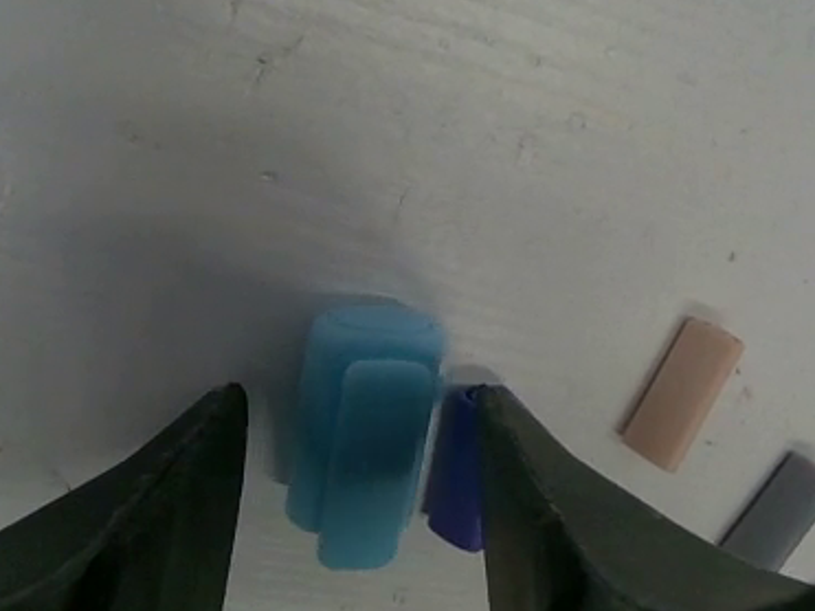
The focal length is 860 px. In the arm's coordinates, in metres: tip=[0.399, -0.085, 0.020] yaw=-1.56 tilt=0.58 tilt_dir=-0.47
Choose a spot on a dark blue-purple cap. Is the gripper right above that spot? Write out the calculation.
Dark blue-purple cap: at (453, 482)
Where the gripper would land: (364, 399)
Gap right in the image ≈ 0.019 m
Gap up in the image ≈ -0.023 m
Image right, in the arm's axes = (cos(yaw), sin(yaw)) = (cos(-1.56), sin(-1.56)) = (0.011, -1.000)
Image up, in the arm's axes = (-sin(yaw), cos(yaw)) = (1.000, 0.011)
Move = gap right × image right + gap up × image up = 0.019 × (0.011, -1.000) + (-0.023) × (1.000, 0.011) = (-0.023, -0.019) m
New position = tip + move = (0.399, -0.085) + (-0.023, -0.019) = (0.376, -0.104) m
Length of the move = √((-0.023)² + (-0.019)²) = 0.030 m
Lined up (within 0.02 m)? 0.030 ≥ 0.02, so no
